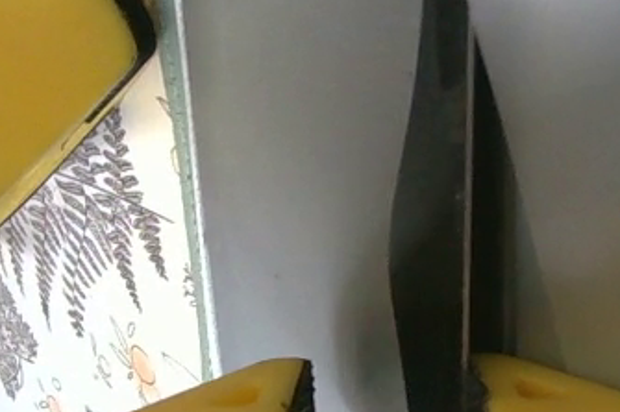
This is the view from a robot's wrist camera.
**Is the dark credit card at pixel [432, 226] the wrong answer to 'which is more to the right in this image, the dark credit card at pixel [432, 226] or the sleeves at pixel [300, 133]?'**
no

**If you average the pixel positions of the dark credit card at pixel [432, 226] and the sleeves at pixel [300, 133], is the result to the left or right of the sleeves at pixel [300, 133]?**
right

